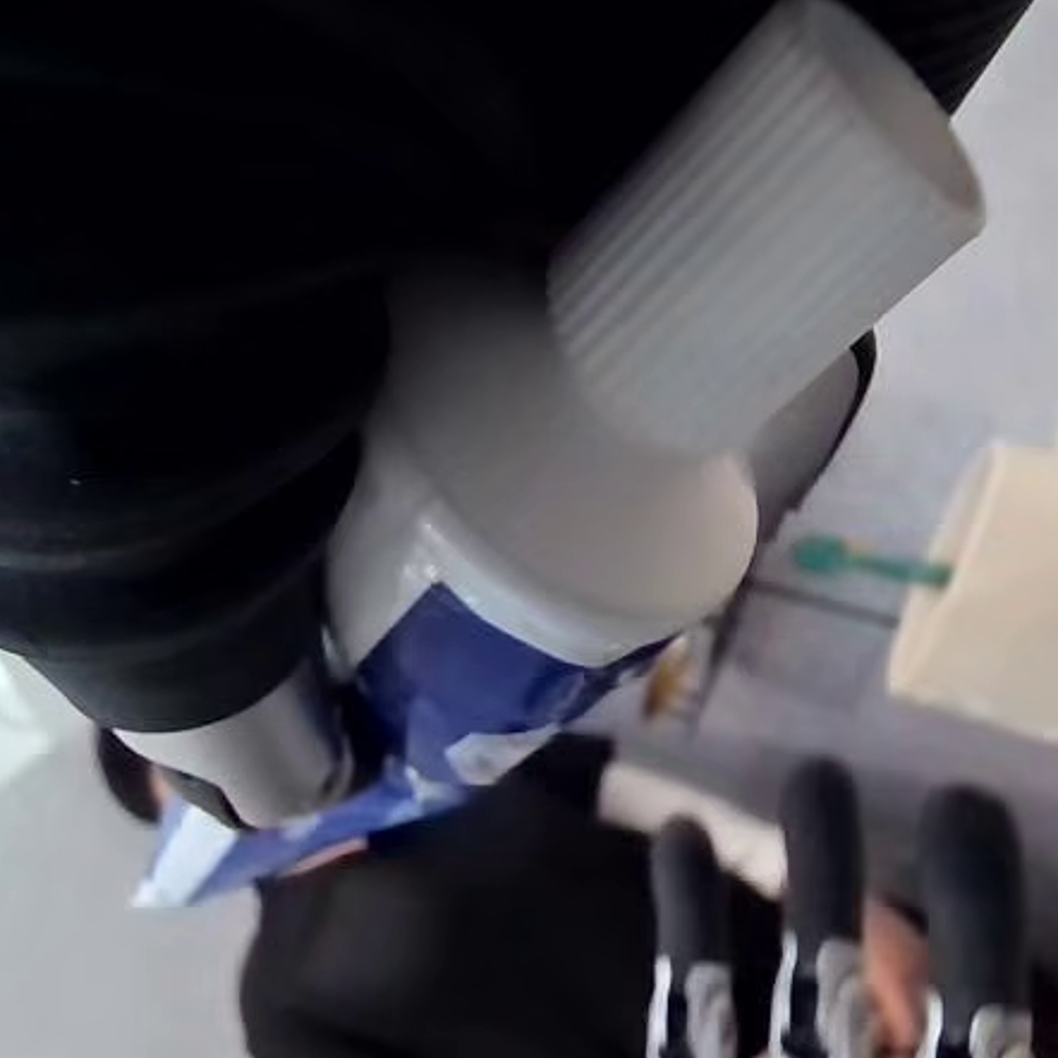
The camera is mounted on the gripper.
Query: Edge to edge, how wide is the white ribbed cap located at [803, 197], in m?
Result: Approx. 0.023 m.
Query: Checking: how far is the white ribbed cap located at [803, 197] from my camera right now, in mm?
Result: Approx. 55 mm.
